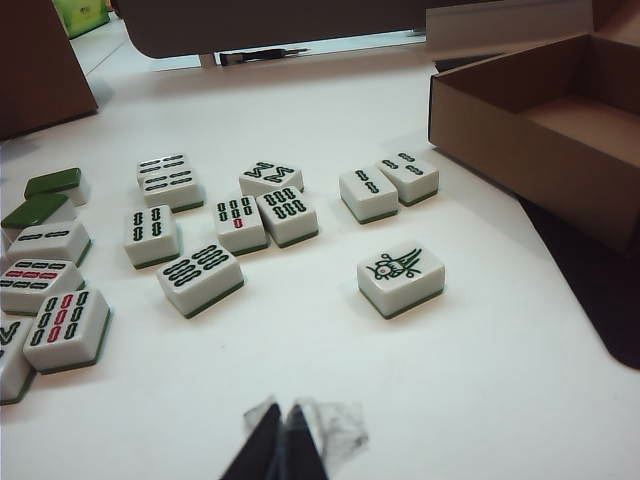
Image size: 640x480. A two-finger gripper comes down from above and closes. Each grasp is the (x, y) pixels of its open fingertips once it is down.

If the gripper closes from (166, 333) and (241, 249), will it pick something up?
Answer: No

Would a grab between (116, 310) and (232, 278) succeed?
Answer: No

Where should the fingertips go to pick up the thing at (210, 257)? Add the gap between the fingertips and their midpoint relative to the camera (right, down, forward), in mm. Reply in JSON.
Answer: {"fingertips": [[146, 306], [259, 270]], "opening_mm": 74, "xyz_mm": [-80, 30, 295]}

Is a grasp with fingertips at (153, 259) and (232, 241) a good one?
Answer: No

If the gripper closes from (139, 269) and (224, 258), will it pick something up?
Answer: No

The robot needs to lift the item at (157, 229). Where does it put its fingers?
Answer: [[116, 252], [194, 232]]

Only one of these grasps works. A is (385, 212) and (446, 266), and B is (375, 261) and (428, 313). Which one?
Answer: B

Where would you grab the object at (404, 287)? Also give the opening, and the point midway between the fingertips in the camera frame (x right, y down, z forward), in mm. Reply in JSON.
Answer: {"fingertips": [[363, 256], [430, 327]], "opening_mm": 73, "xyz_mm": [40, 29, 277]}

